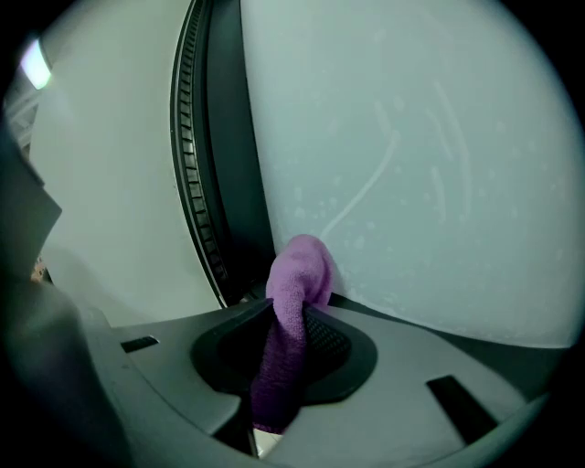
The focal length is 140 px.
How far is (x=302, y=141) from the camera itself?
0.094 metres

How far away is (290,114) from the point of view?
91mm

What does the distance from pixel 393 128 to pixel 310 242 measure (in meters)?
0.102

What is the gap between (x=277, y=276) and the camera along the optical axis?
0.368 feet

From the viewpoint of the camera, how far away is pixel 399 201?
0.204 ft

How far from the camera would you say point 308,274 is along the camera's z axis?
0.364ft

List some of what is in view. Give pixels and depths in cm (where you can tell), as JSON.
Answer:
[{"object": "cloth", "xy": [302, 270], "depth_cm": 11.1}, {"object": "vertical frame post", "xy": [224, 184]}, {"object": "glass", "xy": [411, 165]}]

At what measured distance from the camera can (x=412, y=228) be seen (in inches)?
2.40

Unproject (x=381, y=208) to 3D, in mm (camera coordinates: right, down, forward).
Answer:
(51, -14, 71)

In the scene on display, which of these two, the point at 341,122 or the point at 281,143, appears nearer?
the point at 341,122

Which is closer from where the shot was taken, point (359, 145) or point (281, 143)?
point (359, 145)

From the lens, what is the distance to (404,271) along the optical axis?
7.0 cm

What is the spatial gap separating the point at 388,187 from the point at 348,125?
4.3 centimetres

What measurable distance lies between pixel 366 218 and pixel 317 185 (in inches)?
1.69

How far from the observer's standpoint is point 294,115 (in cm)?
8.8

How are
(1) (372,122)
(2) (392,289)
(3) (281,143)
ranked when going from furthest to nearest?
(3) (281,143) > (2) (392,289) > (1) (372,122)

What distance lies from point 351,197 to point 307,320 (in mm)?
92

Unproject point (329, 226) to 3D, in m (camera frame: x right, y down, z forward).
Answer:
(0.027, -0.005, 0.103)
